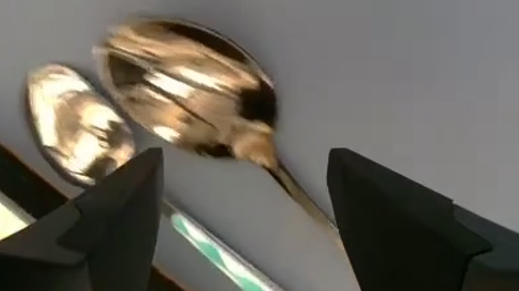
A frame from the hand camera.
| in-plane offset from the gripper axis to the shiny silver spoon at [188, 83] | 1.5 cm to the left and 1.2 cm up |
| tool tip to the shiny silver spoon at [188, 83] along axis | 2.7 cm |
